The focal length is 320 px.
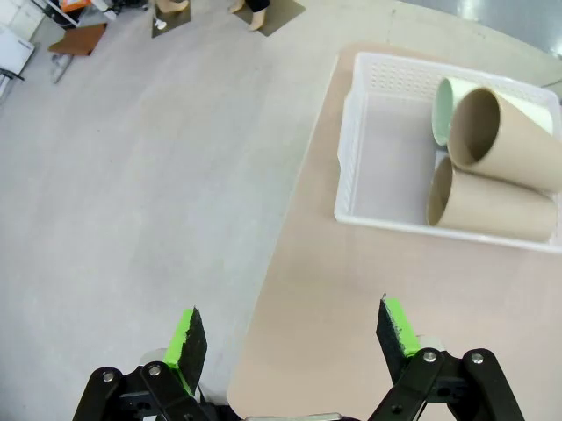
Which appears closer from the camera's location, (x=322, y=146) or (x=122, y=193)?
(x=322, y=146)

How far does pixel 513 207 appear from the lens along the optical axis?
0.28 m

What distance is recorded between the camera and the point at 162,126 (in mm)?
1588

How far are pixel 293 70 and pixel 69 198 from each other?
1.52 metres

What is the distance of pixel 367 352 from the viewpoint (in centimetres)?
36.7

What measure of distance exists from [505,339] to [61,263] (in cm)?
209.4

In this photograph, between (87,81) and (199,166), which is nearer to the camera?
(199,166)

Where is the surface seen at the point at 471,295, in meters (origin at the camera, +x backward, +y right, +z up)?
(-0.347, 0.243, -0.102)

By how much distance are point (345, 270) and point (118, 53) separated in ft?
7.24

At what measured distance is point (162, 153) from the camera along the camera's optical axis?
5.111ft

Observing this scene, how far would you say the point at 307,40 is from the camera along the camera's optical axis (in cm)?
145.7

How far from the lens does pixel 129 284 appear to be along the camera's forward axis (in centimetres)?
148.3

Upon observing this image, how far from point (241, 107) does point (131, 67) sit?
91.4 centimetres

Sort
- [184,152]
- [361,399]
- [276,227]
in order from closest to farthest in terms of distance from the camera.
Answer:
[361,399], [276,227], [184,152]

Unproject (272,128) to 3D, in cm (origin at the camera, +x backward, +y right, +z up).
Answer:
(-143.1, -3.5, 40.0)

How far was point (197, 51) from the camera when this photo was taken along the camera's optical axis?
5.320ft

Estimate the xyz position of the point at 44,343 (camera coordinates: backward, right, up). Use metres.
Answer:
(-1.579, -1.575, -0.856)

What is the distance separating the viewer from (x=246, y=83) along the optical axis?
1505 mm

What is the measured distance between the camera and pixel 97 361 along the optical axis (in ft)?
4.82

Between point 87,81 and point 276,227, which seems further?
point 87,81

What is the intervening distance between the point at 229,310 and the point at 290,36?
1.39 metres

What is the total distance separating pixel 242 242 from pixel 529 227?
46.82 inches

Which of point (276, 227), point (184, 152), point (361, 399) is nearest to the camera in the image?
point (361, 399)
